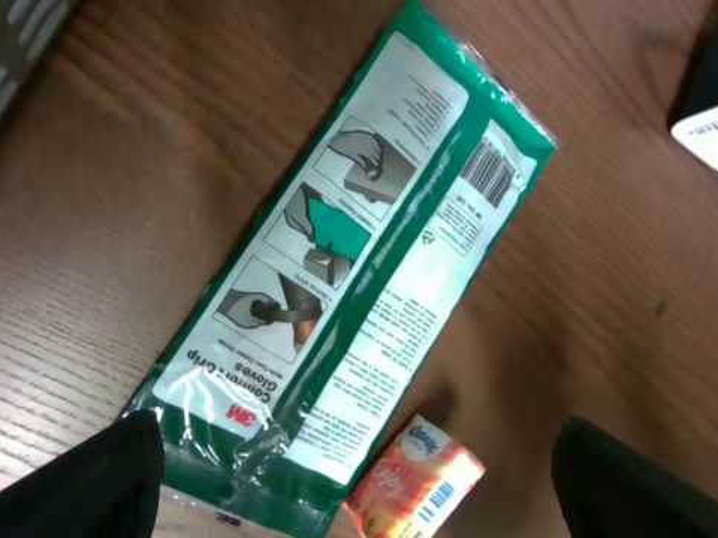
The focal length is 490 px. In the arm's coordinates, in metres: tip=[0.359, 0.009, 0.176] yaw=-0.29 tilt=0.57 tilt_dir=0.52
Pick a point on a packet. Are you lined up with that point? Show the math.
Packet: at (289, 363)
Where the gripper would land: (225, 316)
Offset right in the image ≈ 0.033 m
Offset up in the image ≈ -0.028 m
Image right, in the arm's axes = (cos(yaw), sin(yaw)) = (cos(-0.29), sin(-0.29)) = (0.958, -0.286)
Image up, in the arm's axes = (-sin(yaw), cos(yaw)) = (0.286, 0.958)
Move = offset right × image right + offset up × image up = 0.033 × (0.958, -0.286) + (-0.028) × (0.286, 0.958) = (0.024, -0.036) m
Target = tip + move = (0.359, 0.009) + (0.024, -0.036) = (0.383, -0.027) m
Length of the move = √(0.024² + (-0.036)²) = 0.043 m
Lined up (within 0.02 m)? 0.043 ≥ 0.02, so no
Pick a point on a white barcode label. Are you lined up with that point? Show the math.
White barcode label: at (488, 172)
Where the gripper would land: (225, 316)
Offset right in the image ≈ 0.161 m
Offset up in the image ≈ 0.083 m
Image right, in the arm's axes = (cos(yaw), sin(yaw)) = (cos(-0.29), sin(-0.29)) = (0.958, -0.286)
Image up, in the arm's axes = (-sin(yaw), cos(yaw)) = (0.286, 0.958)
Move = offset right × image right + offset up × image up = 0.161 × (0.958, -0.286) + 0.083 × (0.286, 0.958) = (0.178, 0.033) m
Target = tip + move = (0.359, 0.009) + (0.178, 0.033) = (0.537, 0.042) m
Length of the move = √(0.178² + 0.033²) = 0.181 m
Lined up (within 0.02 m)? 0.181 ≥ 0.02, so no
